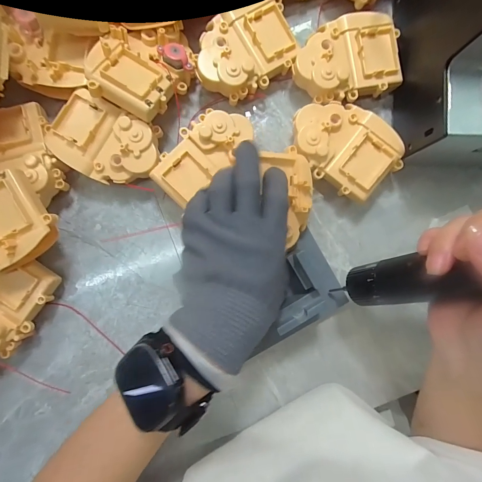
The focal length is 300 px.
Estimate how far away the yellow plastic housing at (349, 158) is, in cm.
28.7
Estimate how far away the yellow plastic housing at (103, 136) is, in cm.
28.4
